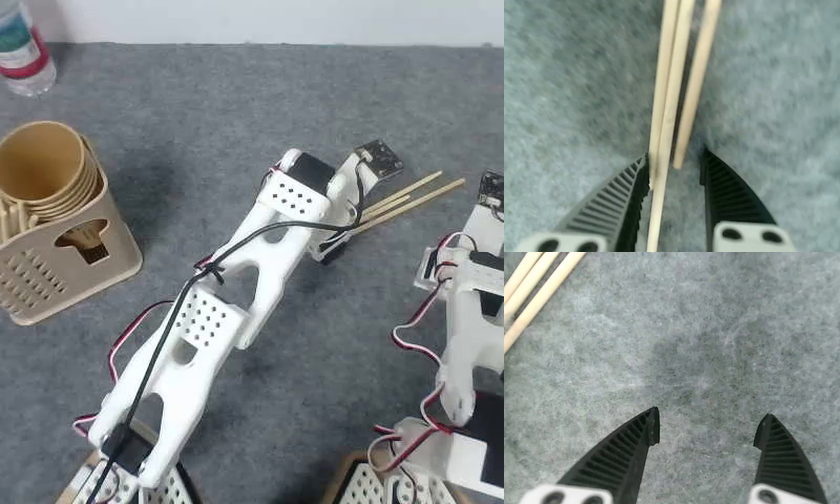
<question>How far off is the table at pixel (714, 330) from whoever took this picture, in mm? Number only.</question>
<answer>129</answer>
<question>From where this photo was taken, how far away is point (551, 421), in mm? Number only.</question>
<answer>139</answer>
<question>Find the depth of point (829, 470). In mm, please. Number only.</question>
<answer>134</answer>
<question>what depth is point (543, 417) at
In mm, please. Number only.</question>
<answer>139</answer>
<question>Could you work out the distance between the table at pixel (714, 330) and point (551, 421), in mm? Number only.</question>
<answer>108</answer>
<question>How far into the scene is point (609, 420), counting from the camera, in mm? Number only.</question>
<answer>137</answer>
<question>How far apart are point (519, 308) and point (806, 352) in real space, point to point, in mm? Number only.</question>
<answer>160</answer>
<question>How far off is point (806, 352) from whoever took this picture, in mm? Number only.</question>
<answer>129</answer>
